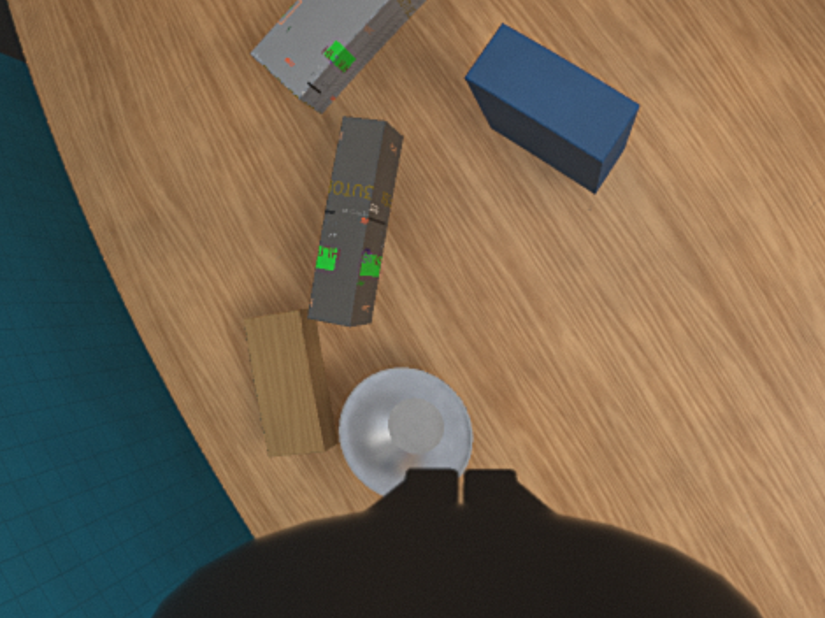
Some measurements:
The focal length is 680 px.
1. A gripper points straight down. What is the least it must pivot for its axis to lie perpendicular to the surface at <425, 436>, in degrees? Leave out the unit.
0
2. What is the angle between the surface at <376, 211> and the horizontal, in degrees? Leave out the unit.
89
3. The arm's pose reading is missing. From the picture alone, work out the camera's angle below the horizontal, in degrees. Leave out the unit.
76
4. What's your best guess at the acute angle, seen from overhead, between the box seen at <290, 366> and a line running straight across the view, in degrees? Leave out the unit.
80
